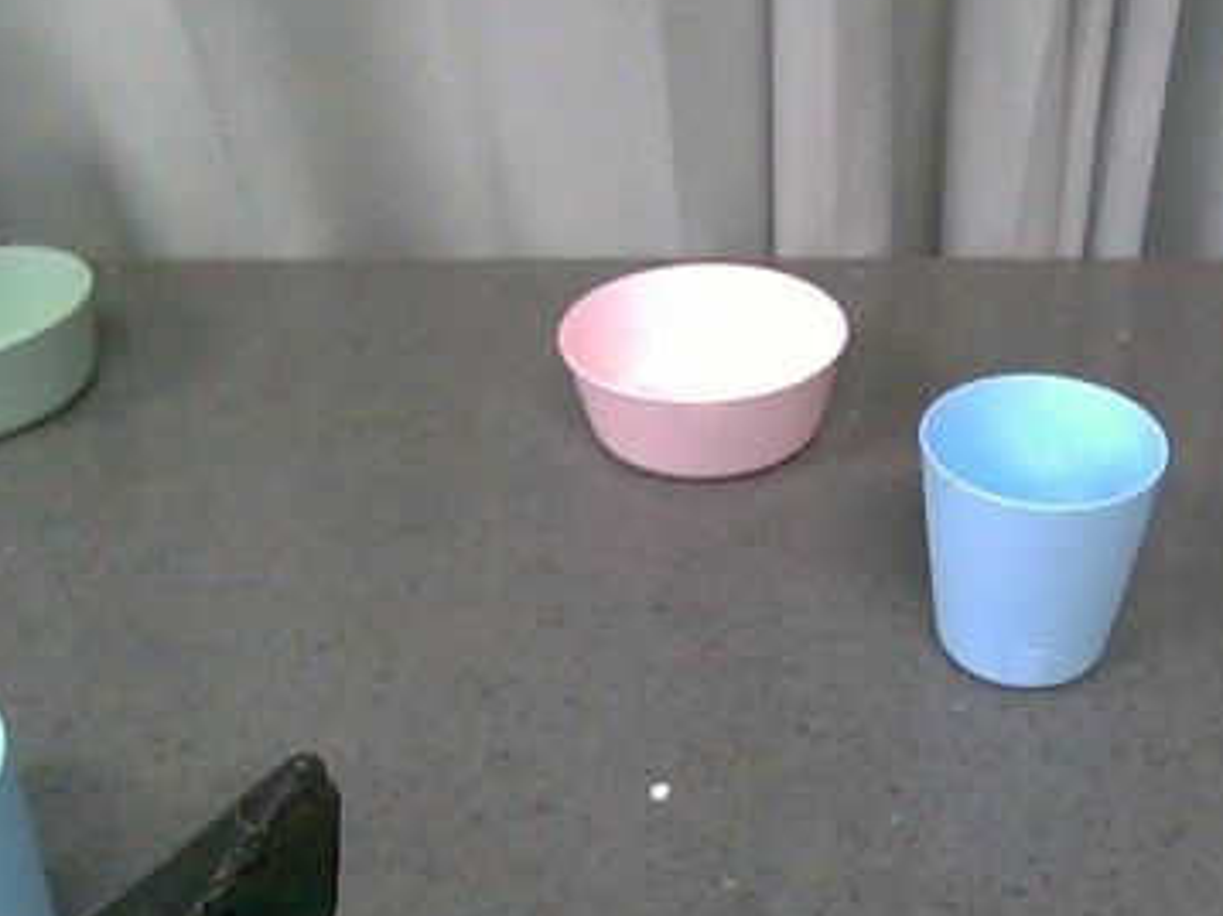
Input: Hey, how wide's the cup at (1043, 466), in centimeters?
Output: 6.7 centimeters wide.
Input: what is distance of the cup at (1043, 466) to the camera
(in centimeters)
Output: About 47.3 centimeters.
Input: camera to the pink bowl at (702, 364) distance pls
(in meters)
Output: That's 0.639 meters.
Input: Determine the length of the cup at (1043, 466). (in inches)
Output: 4.2 inches end to end.
